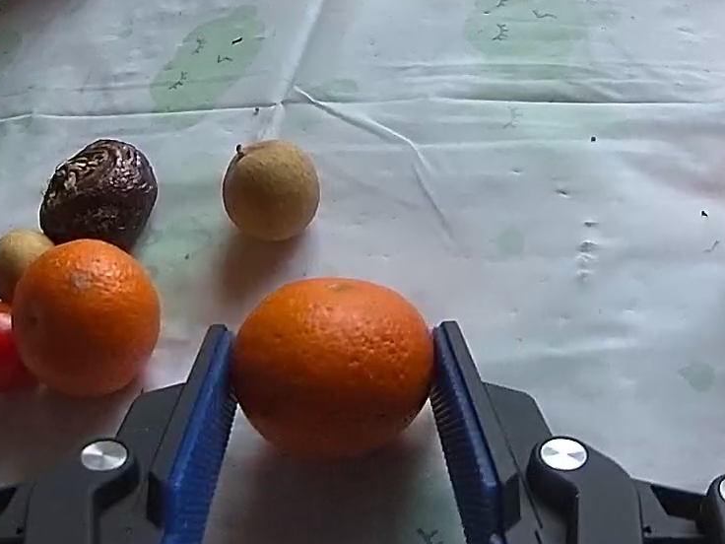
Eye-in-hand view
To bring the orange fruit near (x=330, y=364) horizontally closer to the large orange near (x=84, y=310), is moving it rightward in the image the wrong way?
Yes.
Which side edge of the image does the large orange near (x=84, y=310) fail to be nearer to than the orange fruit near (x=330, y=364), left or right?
Right.
